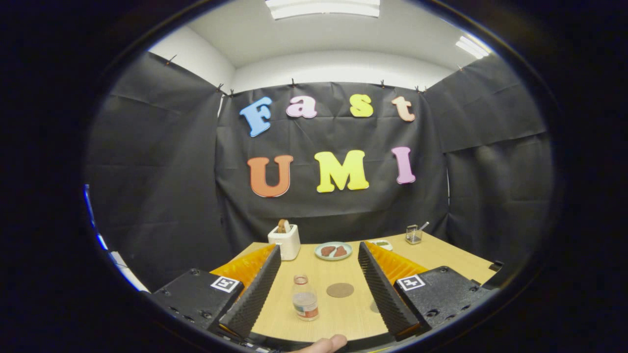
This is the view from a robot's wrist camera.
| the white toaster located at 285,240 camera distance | 70.1 cm |
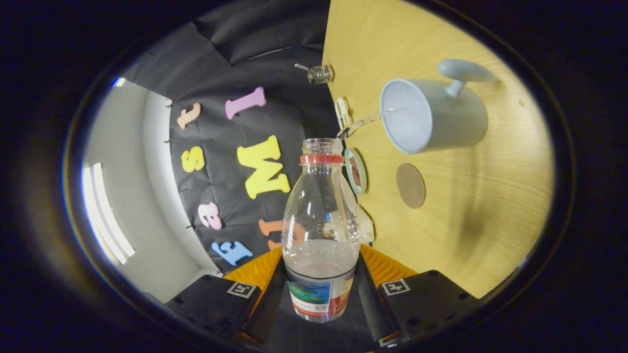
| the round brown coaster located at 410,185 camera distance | 29.6 cm |
